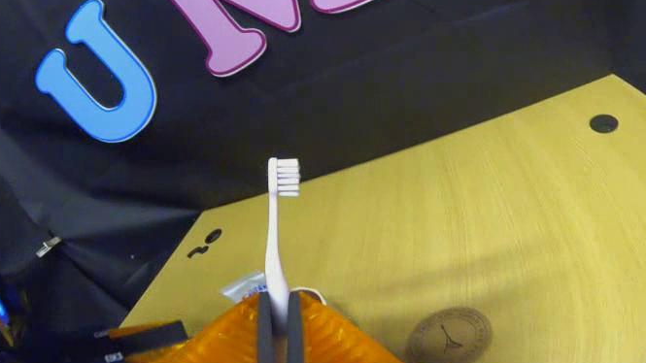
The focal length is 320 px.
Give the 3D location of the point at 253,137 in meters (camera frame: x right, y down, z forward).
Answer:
(-0.134, -0.097, 0.587)

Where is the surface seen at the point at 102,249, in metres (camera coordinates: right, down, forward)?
(-0.717, 0.278, 0.829)

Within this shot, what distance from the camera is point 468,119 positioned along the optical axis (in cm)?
52.0

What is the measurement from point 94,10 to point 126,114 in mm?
261

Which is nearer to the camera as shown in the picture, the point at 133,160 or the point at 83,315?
the point at 133,160

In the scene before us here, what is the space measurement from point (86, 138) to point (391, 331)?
766 millimetres

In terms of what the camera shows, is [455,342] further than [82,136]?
No

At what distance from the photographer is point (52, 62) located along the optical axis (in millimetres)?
434

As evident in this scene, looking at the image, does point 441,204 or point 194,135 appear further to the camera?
point 194,135

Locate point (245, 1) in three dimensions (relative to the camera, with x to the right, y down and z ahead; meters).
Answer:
(-0.105, -0.307, 0.386)

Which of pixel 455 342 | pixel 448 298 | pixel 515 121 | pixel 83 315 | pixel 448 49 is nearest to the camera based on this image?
pixel 455 342

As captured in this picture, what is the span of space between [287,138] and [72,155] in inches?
23.58

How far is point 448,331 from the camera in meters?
0.27

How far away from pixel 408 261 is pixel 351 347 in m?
0.32

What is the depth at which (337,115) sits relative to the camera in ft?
1.77

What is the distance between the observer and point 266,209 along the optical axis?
0.69 m

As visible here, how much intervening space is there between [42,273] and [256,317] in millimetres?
1079

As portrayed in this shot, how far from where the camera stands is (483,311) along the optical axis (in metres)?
0.27

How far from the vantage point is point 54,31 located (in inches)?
15.07

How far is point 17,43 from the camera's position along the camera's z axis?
379mm

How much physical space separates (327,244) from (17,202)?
101.2 centimetres

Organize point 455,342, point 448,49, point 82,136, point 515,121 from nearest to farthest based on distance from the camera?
point 455,342, point 448,49, point 515,121, point 82,136

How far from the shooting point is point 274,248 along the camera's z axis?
0.507 ft
